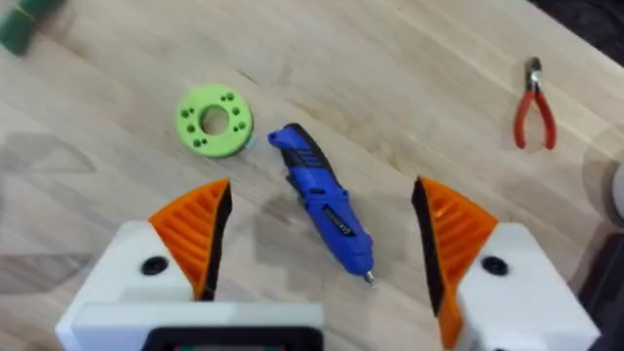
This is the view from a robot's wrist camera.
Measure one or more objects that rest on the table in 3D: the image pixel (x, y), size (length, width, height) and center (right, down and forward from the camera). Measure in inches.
1. blue electric screwdriver: [311, 174], [8.1, 2.0, 2.2], [0.6, 1.3, 17.2] in
2. green object: [190, 111], [3.4, 3.4, 0.8], [-4.7, -2.6, 17.4] in

